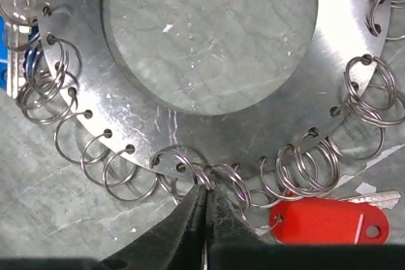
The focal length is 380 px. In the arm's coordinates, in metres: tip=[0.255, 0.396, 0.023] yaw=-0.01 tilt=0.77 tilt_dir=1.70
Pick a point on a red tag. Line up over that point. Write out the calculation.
Red tag: at (329, 220)
Where the gripper would land: (219, 182)
Gap right in the picture ≈ 0.045 m
Gap up in the picture ≈ -0.014 m
Picture right, in the arm's axes = (cos(yaw), sin(yaw)) = (cos(-0.01), sin(-0.01)) = (1.000, -0.010)
Picture up, in the arm's axes = (-sin(yaw), cos(yaw)) = (0.010, 1.000)
Move = gap right * picture right + gap up * picture up = 0.045 * (1.000, -0.010) + (-0.014) * (0.010, 1.000) = (0.045, -0.014) m
Target = tip + move = (0.255, 0.396) + (0.045, -0.014) = (0.300, 0.382) m
Distance to move = sqrt(0.045^2 + (-0.014)^2) = 0.047 m
Lined up before the move (within 0.02 m)? 0.047 >= 0.02, so no
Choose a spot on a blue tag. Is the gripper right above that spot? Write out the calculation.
Blue tag: at (2, 43)
Where the gripper would land: (219, 182)
Gap right in the picture ≈ -0.093 m
Gap up in the picture ≈ 0.059 m
Picture right, in the arm's axes = (cos(yaw), sin(yaw)) = (cos(-0.01), sin(-0.01)) = (1.000, -0.010)
Picture up, in the arm's axes = (-sin(yaw), cos(yaw)) = (0.010, 1.000)
Move = gap right * picture right + gap up * picture up = -0.093 * (1.000, -0.010) + 0.059 * (0.010, 1.000) = (-0.092, 0.060) m
Target = tip + move = (0.255, 0.396) + (-0.092, 0.060) = (0.163, 0.456) m
Distance to move = sqrt((-0.092)^2 + 0.060^2) = 0.110 m
Lined up (within 0.02 m)? 0.110 >= 0.02, so no
